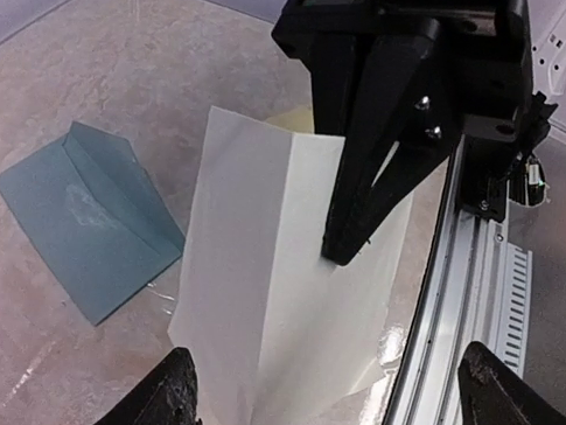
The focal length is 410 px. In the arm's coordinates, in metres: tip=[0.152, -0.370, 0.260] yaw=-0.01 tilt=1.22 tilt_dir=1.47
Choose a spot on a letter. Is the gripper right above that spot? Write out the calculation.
Letter: at (263, 302)
Going straight down, the gripper lands at: (286, 406)
Gap right in the picture ≈ -0.015 m
Gap up in the picture ≈ 0.026 m
Picture right, in the arm's axes = (cos(yaw), sin(yaw)) = (cos(-0.01), sin(-0.01)) = (1.000, -0.010)
Picture up, in the arm's axes = (-sin(yaw), cos(yaw)) = (0.010, 1.000)
Move = gap right × picture right + gap up × picture up = -0.015 × (1.000, -0.010) + 0.026 × (0.010, 1.000) = (-0.015, 0.026) m
Goal = tip + move = (0.152, -0.370) + (-0.015, 0.026) = (0.137, -0.344) m
Distance to move = √((-0.015)² + 0.026²) = 0.030 m
Lined up (within 0.02 m)? 0.030 ≥ 0.02, so no
